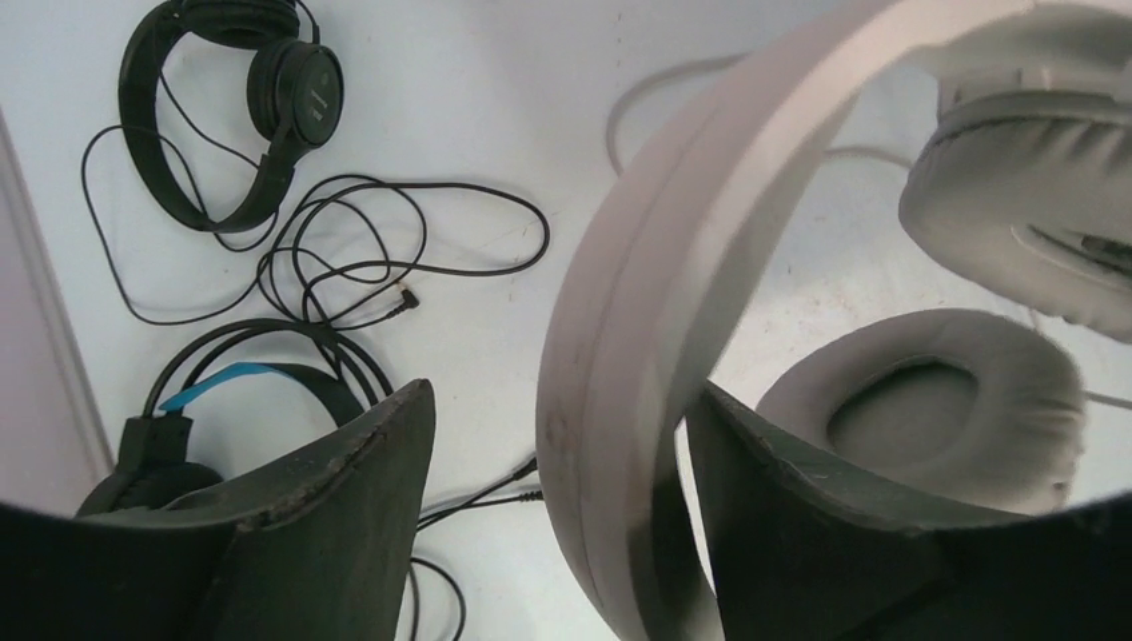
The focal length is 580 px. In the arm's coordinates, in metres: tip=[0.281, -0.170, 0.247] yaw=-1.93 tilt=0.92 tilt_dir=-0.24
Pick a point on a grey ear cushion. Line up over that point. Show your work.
Grey ear cushion: at (1000, 461)
Spot straight below the gripper: (618, 357)
Offset right in the image ≈ 0.114 m
Offset up in the image ≈ -0.019 m
Image right, in the arm's axes = (cos(yaw), sin(yaw)) = (cos(-1.93), sin(-1.93)) = (-0.352, -0.936)
Image up, in the arm's axes = (-sin(yaw), cos(yaw)) = (0.936, -0.352)
Move = offset right · image right + offset up · image up = 0.114 · (-0.352, -0.936) + (-0.019) · (0.936, -0.352) = (-0.058, -0.100) m
New position = tip + move = (0.281, -0.170) + (-0.058, -0.100) = (0.223, -0.270) m
Length of the move = √((-0.058)² + (-0.100)²) = 0.116 m
Lined up before the move (within 0.02 m)? 0.116 ≥ 0.02, so no
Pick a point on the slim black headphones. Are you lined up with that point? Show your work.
Slim black headphones: at (297, 70)
Spot straight below the gripper: (618, 357)
Offset right in the image ≈ -0.195 m
Offset up in the image ≈ 0.180 m
Image right, in the arm's axes = (cos(yaw), sin(yaw)) = (cos(-1.93), sin(-1.93)) = (-0.352, -0.936)
Image up, in the arm's axes = (-sin(yaw), cos(yaw)) = (0.936, -0.352)
Move = offset right · image right + offset up · image up = -0.195 · (-0.352, -0.936) + 0.180 · (0.936, -0.352) = (0.237, 0.119) m
New position = tip + move = (0.281, -0.170) + (0.237, 0.119) = (0.518, -0.051) m
Length of the move = √(0.237² + 0.119²) = 0.265 m
Lined up (within 0.02 m)? 0.265 ≥ 0.02, so no
